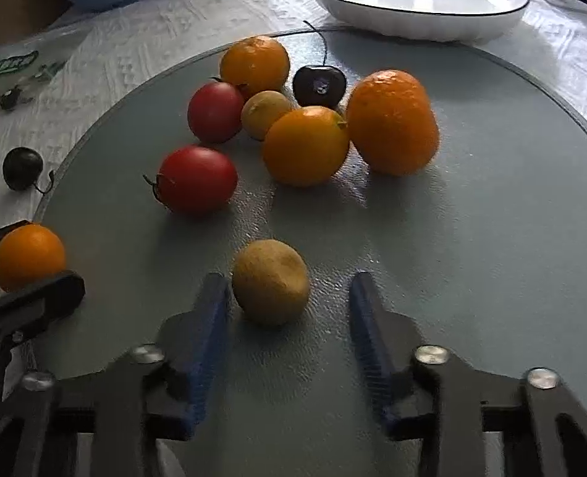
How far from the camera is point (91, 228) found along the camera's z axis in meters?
0.167

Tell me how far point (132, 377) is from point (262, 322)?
0.060 meters

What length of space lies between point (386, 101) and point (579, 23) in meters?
0.273

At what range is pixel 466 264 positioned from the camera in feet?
0.437

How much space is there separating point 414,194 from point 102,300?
0.138 m

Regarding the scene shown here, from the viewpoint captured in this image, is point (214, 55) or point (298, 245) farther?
point (214, 55)

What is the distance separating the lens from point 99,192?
0.588 feet

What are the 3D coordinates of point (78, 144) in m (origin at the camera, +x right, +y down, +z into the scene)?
(-0.135, -0.055, 0.206)

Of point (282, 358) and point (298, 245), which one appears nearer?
point (282, 358)

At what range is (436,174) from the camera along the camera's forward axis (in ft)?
0.518

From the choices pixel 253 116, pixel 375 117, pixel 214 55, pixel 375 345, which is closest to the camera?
pixel 375 345

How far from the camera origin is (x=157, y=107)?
0.214 m

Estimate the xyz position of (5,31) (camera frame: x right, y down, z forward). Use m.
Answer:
(-0.370, -0.246, 0.326)

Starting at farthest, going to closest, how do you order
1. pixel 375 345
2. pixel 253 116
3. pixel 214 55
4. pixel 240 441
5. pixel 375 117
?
pixel 214 55 > pixel 253 116 > pixel 375 117 > pixel 240 441 > pixel 375 345

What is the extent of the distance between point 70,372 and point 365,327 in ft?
0.377

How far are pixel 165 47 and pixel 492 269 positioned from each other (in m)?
0.279

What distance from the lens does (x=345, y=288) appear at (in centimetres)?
13.6

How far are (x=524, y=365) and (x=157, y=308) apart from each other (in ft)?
0.443

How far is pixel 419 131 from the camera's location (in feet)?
0.439

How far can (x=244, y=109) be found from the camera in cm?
17.3

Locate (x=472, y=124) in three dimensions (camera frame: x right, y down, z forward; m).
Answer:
(0.092, -0.056, 0.173)

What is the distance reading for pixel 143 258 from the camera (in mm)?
154

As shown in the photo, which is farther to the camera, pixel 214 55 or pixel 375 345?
pixel 214 55
